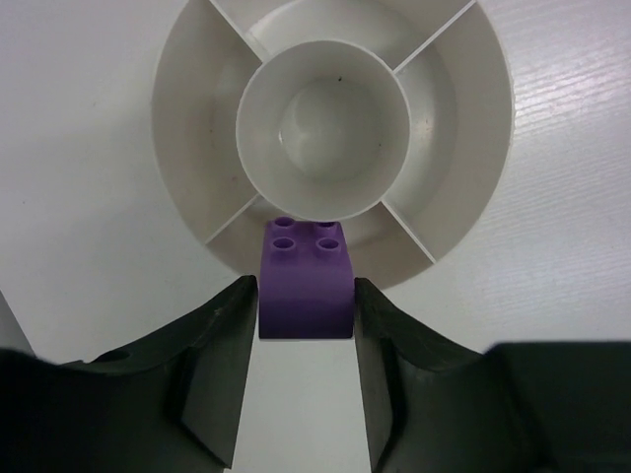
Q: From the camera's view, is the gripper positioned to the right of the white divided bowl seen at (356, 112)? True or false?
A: False.
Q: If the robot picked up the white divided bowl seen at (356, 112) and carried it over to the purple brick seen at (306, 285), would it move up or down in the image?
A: Down.
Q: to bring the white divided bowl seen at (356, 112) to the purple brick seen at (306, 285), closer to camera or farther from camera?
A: Closer.
